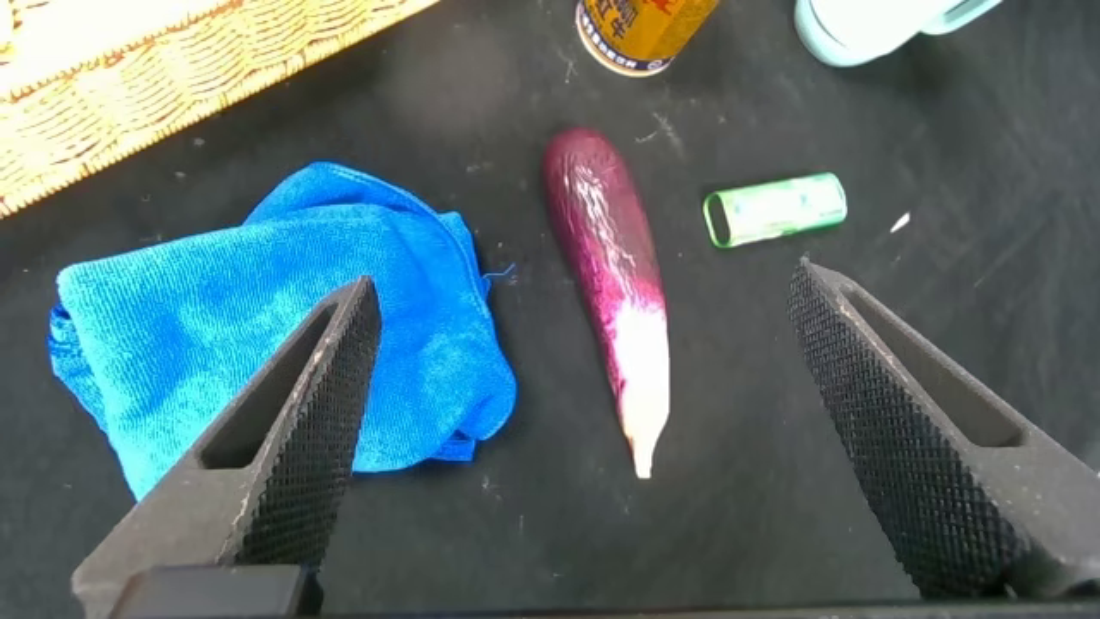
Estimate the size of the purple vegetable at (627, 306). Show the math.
Actual size ≈ 14.9 cm
Edge pixels: (570, 131), (666, 422)
Size in the image = √((666 - 570)² + (422 - 131)²) = 306 px
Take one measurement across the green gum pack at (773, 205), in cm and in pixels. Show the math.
Actual size ≈ 3.1 cm
Edge pixels: (769, 183), (780, 236)
Size in the image = √((780 - 769)² + (236 - 183)²) = 54 px
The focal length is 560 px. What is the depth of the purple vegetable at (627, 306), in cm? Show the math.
Depth = focal length × actual size / size in the image = 560 × 14.9 / 306 = 27.3 cm
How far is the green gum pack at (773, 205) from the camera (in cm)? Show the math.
Depth = focal length × actual size / size in the image = 560 × 3.1 / 54 = 32.1 cm
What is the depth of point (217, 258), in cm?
19.1
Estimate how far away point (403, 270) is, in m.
0.232
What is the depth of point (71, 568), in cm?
21.0
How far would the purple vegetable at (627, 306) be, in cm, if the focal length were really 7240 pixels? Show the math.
Depth = focal length × actual size / size in the image = 7240 × 14.9 / 306 = 352.5 cm
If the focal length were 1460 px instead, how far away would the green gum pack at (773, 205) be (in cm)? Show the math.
Depth = focal length × actual size / size in the image = 1460 × 3.1 / 54 = 83.8 cm
